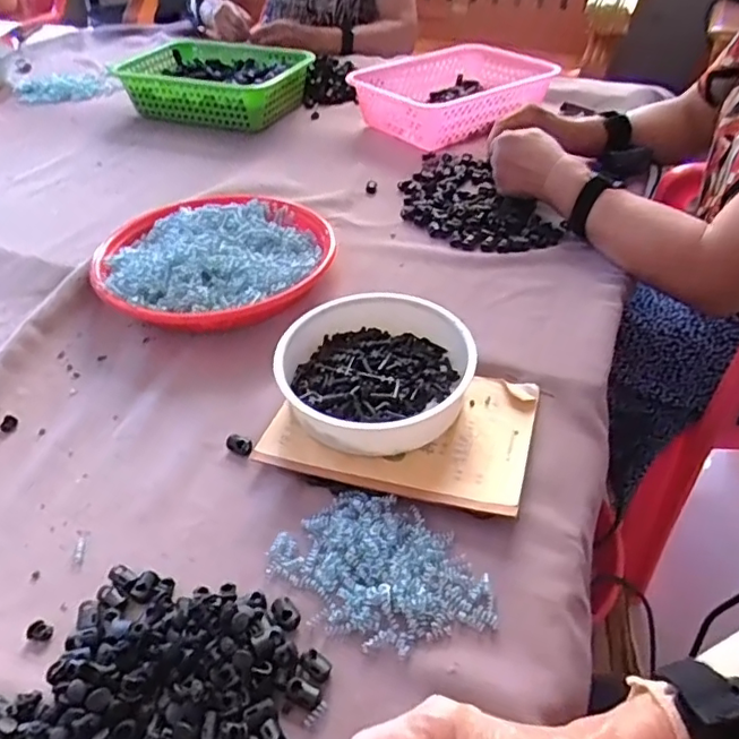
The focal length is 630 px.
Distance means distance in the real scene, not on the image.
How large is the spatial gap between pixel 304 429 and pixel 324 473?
0.044 meters

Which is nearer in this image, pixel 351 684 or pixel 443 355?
pixel 351 684

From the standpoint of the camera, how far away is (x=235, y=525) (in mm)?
467

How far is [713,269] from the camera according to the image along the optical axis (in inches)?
25.53

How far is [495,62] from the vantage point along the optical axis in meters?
1.152

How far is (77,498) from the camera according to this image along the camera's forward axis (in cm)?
49.0

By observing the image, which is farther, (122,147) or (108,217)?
(122,147)

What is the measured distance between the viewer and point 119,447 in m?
0.531

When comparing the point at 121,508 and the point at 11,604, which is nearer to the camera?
the point at 11,604

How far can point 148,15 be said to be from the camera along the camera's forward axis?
218.3 cm

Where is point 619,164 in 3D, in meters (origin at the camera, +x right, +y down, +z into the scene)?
(0.358, -0.293, 0.895)

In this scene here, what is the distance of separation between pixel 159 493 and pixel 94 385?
0.155 m

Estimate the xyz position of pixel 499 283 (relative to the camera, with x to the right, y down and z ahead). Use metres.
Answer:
(0.141, -0.093, 0.680)

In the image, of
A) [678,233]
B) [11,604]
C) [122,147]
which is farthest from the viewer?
[122,147]

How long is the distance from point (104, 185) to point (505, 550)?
29.36 inches

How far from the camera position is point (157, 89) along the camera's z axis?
999 mm

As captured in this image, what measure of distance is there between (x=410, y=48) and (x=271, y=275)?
38.09 inches

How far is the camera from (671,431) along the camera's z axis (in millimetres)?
813

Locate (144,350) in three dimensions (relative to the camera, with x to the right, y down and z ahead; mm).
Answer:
(-219, -19, 614)

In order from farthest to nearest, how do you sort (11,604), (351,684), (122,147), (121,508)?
1. (122,147)
2. (121,508)
3. (11,604)
4. (351,684)

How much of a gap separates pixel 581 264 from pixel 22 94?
1.070 m

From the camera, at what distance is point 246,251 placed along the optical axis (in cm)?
67.5

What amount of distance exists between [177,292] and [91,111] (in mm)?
631
